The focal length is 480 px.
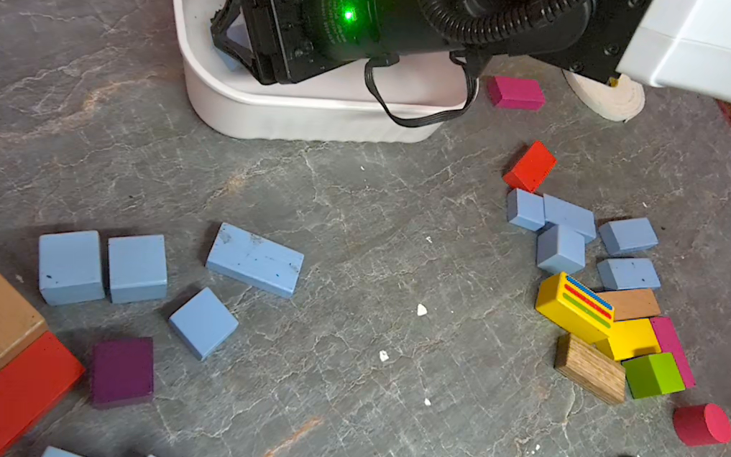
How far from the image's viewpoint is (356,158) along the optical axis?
1.354ft

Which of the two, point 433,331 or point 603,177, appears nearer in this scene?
point 433,331

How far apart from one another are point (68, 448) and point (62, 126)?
19.3 centimetres

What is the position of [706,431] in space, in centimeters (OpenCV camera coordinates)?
(28.3, 15.7, 40.7)

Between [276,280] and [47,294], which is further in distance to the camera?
[276,280]

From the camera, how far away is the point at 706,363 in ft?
1.57

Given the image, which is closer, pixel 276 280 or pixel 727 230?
pixel 276 280

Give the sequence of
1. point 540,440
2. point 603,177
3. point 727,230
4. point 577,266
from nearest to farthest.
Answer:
point 540,440 → point 577,266 → point 603,177 → point 727,230

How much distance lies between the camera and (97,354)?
26.0cm

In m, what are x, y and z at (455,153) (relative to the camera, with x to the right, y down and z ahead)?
(0.086, -0.068, 0.461)

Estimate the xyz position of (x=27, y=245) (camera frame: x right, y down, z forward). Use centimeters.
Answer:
(-20.4, 0.9, 29.4)

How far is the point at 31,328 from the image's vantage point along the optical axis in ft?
0.83

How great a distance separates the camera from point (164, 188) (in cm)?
33.9

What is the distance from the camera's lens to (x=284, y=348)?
0.33 meters

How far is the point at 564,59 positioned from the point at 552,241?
0.23 m

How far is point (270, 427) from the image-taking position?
306 mm

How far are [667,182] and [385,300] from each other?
0.42 meters

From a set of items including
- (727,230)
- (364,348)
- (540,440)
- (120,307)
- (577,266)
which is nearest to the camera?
(120,307)

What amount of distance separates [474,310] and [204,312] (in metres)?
0.21

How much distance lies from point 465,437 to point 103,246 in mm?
274

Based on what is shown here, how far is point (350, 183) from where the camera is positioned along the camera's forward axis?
401 mm

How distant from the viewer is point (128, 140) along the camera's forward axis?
343 millimetres

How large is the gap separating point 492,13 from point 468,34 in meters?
0.01
